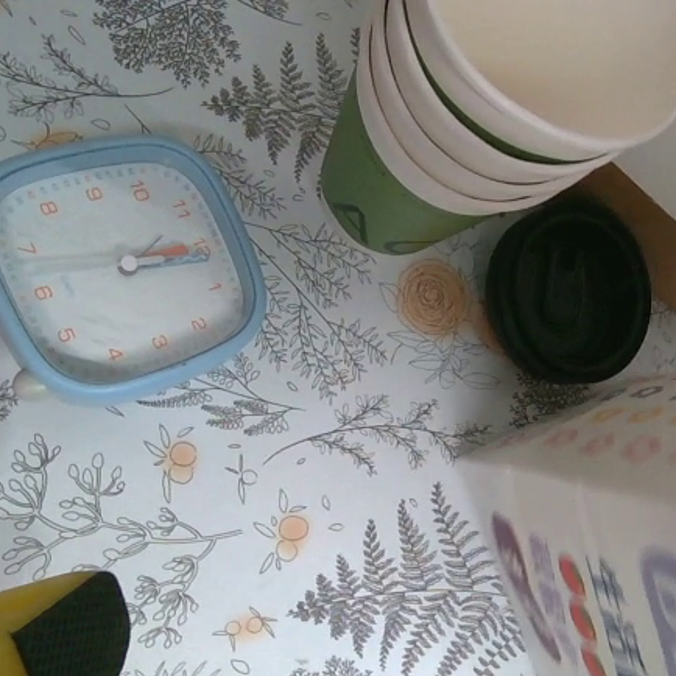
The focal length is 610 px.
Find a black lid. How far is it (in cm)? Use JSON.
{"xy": [567, 276], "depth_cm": 30.6}
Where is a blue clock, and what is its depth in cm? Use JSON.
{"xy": [117, 271], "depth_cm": 22.3}
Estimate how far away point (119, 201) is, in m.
0.226
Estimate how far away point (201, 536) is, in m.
0.257
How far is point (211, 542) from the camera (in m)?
0.258
